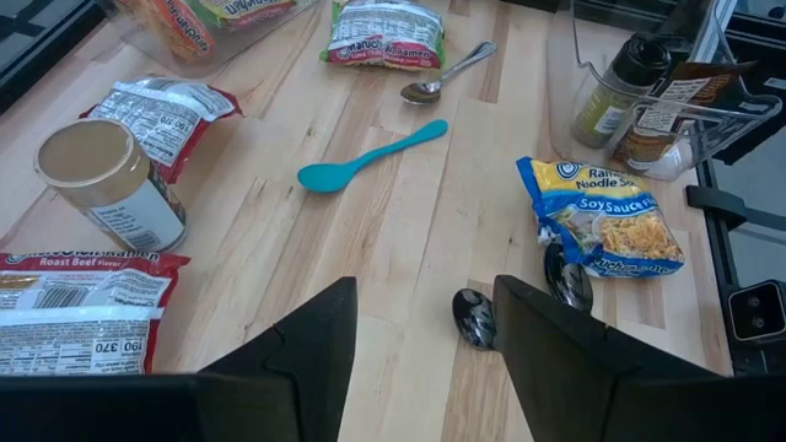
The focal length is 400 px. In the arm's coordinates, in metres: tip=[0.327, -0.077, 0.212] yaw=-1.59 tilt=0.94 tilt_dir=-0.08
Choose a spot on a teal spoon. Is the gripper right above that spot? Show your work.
Teal spoon: pixel (372, 156)
Going straight down, the gripper lands at: (385, 415)
Gap right in the image: about -0.019 m
Gap up in the image: about 0.237 m
Image right, in the arm's axes = (cos(yaw), sin(yaw)) = (cos(-1.59), sin(-1.59)) = (-0.019, -1.000)
Image up, in the arm's axes = (-sin(yaw), cos(yaw)) = (1.000, -0.019)
Move = gap right * image right + gap up * image up = -0.019 * (-0.019, -1.000) + 0.237 * (1.000, -0.019) = (0.237, 0.014) m
New position = tip + move = (0.327, -0.077) + (0.237, 0.014) = (0.564, -0.063) m
Length of the move = sqrt(0.237^2 + 0.014^2) = 0.237 m
Lined up (within 0.02 m)? 0.237 >= 0.02, so no
